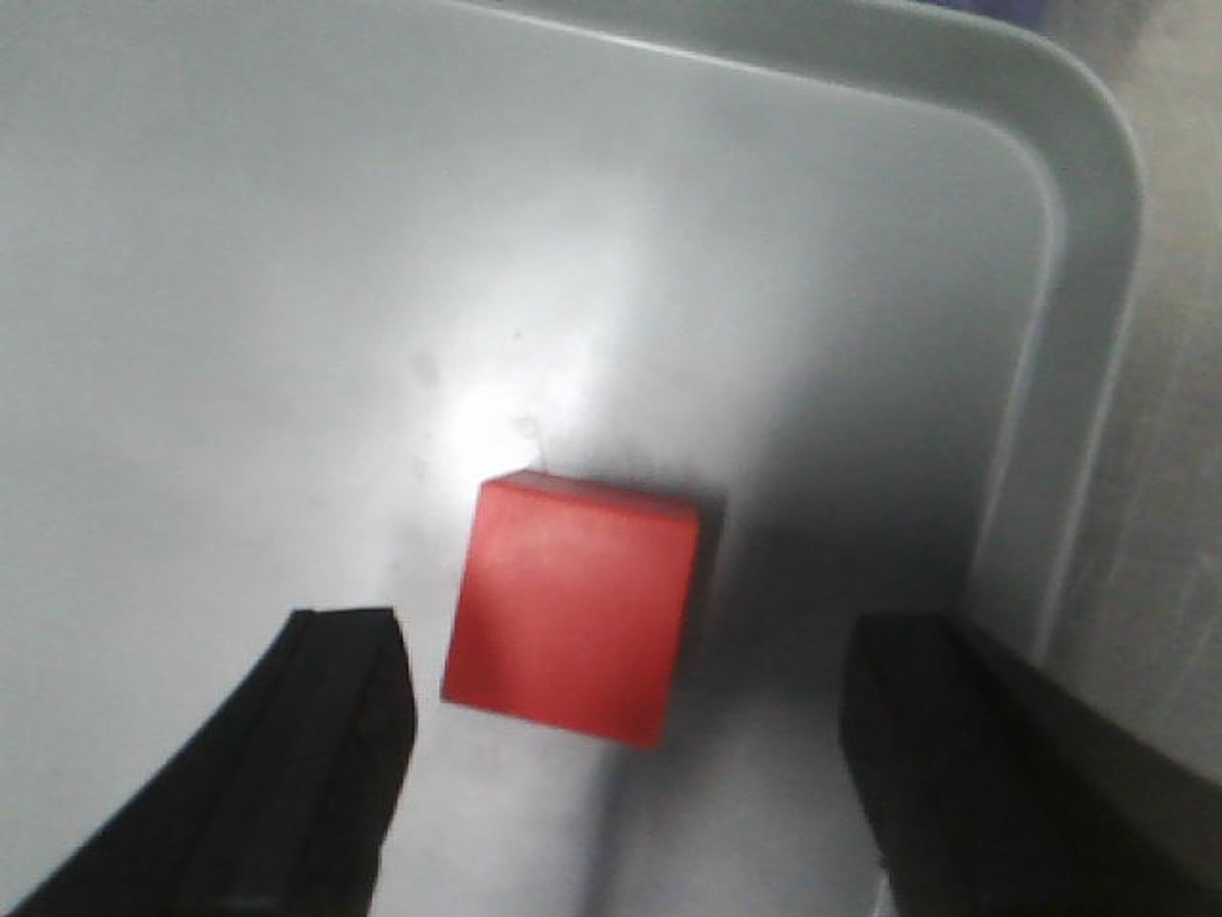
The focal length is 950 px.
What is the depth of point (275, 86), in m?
0.194
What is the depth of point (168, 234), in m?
0.199
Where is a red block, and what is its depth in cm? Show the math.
Position in the image: (579, 568)
Edges: (463, 584), (680, 627)
Size in pixels = sqrt((680 - 463)^2 + (627 - 584)^2) = 221 px
Real size ≈ 3.5 cm
Depth = focal length * real size / size in pixels = 950 * 3.5 / 221 = 15.0 cm
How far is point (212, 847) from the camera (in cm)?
7.4
